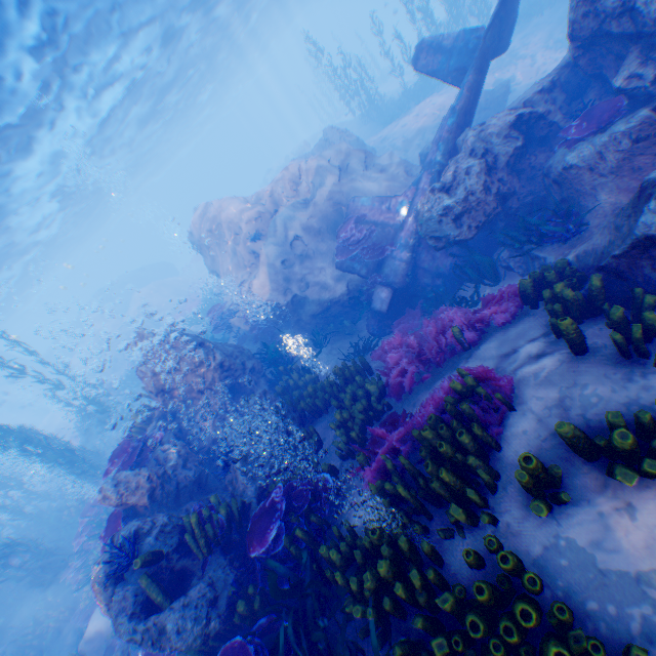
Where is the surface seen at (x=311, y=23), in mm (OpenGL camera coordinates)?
(-3419, 61650, -66312)

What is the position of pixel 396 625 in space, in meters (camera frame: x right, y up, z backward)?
(0.77, -3.36, -3.70)

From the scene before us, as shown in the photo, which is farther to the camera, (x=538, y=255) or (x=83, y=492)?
(x=83, y=492)

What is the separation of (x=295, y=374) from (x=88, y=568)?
997 centimetres

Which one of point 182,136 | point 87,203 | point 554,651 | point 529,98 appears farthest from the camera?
point 182,136

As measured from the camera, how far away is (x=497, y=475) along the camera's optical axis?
3943 mm

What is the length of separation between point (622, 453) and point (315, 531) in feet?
13.6

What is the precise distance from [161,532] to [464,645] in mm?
4841

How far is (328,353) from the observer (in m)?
11.9

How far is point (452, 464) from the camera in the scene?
4.17 meters

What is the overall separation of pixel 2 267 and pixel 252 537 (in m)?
34.9

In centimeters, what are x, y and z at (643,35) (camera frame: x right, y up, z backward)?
(532, 494, -554)

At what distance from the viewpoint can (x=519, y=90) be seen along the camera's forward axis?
16.4m

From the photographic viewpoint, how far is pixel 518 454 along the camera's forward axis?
402 centimetres

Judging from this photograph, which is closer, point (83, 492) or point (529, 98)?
point (529, 98)

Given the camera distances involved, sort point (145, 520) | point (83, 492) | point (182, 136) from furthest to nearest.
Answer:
point (182, 136), point (83, 492), point (145, 520)

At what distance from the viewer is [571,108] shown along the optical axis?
8117 mm

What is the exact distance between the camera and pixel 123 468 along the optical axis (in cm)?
793

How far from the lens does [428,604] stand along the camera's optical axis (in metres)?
3.41

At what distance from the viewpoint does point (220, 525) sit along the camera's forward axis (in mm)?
5473

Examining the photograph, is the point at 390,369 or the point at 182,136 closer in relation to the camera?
the point at 390,369

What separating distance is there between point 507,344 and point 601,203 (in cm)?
369

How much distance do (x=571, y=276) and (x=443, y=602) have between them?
4.99 metres
